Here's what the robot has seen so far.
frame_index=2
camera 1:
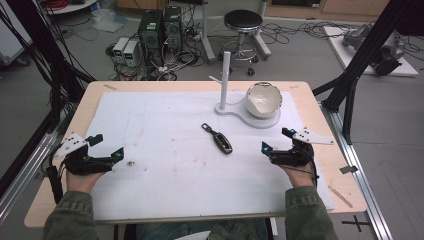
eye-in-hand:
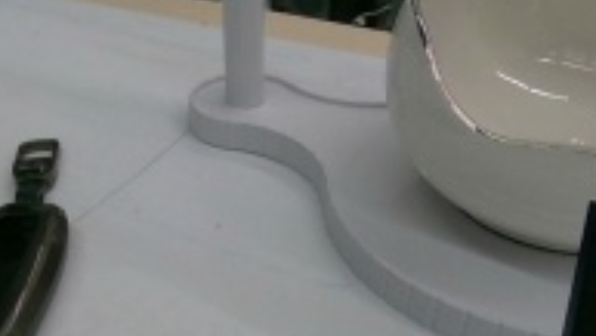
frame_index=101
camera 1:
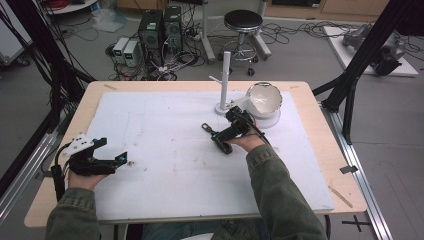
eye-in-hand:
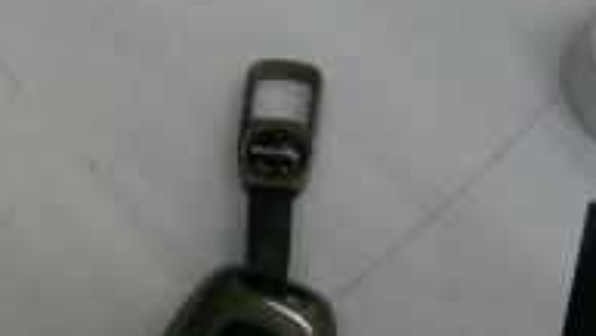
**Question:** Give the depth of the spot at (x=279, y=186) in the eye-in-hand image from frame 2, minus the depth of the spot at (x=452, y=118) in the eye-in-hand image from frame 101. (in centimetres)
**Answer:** 11.5 cm

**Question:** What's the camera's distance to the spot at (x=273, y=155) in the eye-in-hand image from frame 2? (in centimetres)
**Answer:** about 32.9 cm

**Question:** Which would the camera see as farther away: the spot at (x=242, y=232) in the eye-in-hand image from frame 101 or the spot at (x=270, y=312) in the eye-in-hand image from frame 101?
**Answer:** the spot at (x=242, y=232) in the eye-in-hand image from frame 101

